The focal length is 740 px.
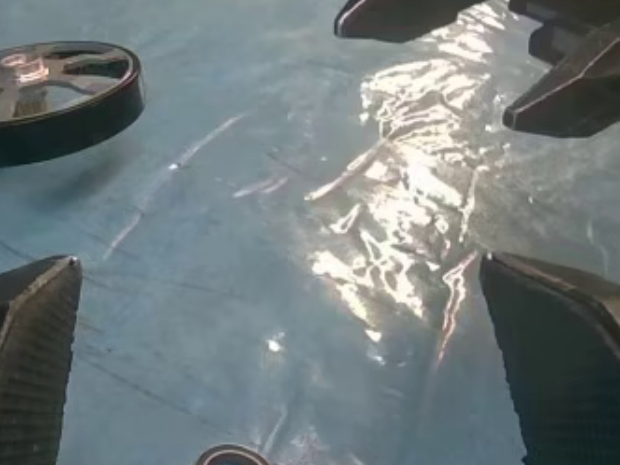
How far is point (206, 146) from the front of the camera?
29.4 centimetres

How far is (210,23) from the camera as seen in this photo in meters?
0.415

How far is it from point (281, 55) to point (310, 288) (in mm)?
200

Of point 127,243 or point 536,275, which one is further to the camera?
point 127,243

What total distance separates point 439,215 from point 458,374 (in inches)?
3.48

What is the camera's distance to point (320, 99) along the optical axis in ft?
1.180

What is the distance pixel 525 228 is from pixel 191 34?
0.204m

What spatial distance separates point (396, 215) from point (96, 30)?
0.194 metres

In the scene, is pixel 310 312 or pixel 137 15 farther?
pixel 137 15

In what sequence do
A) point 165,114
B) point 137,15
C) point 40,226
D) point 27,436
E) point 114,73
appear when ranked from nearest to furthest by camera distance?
point 27,436
point 40,226
point 114,73
point 165,114
point 137,15

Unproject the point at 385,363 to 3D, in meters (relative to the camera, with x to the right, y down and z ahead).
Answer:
(0.021, 0.037, 0.214)

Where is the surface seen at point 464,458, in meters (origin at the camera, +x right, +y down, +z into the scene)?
(0.038, 0.057, 0.192)

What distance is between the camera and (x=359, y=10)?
22.2 cm

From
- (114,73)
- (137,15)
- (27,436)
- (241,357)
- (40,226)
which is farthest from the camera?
(137,15)

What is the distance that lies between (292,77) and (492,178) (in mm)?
112

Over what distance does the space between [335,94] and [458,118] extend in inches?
2.49

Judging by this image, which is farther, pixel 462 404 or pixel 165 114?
pixel 165 114

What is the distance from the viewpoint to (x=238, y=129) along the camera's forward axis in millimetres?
313

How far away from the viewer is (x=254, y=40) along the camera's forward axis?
1.339ft

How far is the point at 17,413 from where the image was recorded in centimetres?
7.4

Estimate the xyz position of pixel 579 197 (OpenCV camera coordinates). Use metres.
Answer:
(0.118, -0.016, 0.340)

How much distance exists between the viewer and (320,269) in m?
0.244

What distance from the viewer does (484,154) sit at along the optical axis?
1.157 feet
